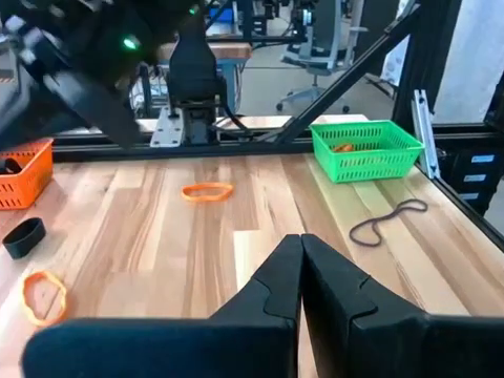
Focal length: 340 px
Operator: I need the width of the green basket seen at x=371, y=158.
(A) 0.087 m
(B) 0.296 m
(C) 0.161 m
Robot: (C) 0.161 m
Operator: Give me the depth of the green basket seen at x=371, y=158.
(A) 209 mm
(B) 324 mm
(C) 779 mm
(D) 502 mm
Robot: (D) 502 mm
